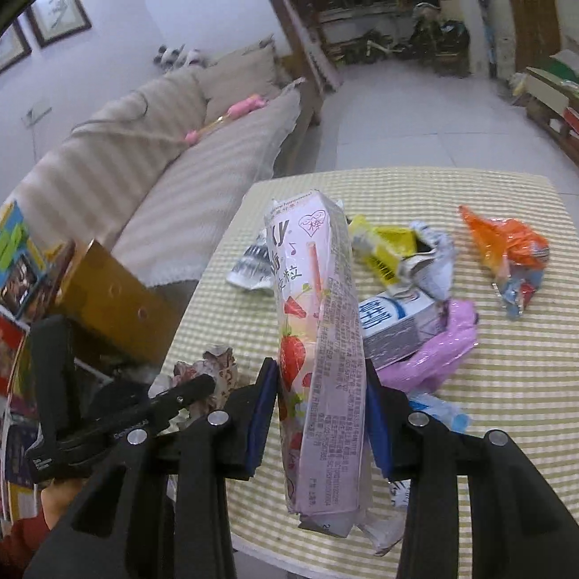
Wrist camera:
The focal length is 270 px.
Question: How far away from the viewer does the tall pink strawberry snack box sit?
1) 1.1 centimetres
2) 9.7 centimetres
3) 4.7 centimetres
4) 2.3 centimetres
Answer: 2

Question: What does the tall pink strawberry snack box measure across?
1) 7.4 centimetres
2) 15.9 centimetres
3) 3.4 centimetres
Answer: 3

Question: In three-dimensional space, how far apart are the tall pink strawberry snack box located at (x=321, y=356) and the orange wrapper located at (x=508, y=250)?
1) 22.4 centimetres
2) 12.8 centimetres
Answer: 1

